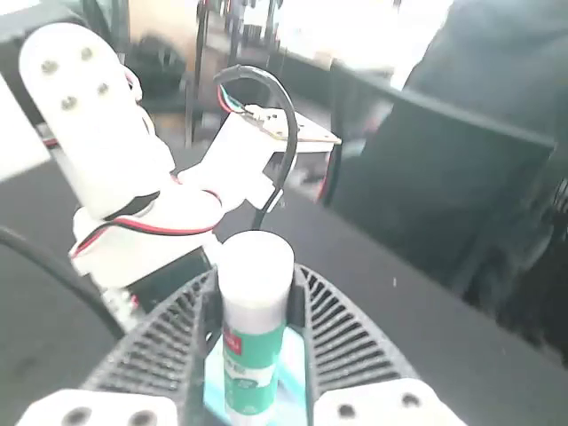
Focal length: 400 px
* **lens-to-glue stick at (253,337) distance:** 12 centimeters.
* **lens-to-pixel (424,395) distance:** 8 centimeters.
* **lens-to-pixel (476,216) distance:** 72 centimeters.
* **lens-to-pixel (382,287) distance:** 47 centimeters.
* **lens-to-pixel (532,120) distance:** 64 centimeters.
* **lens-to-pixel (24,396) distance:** 30 centimeters.
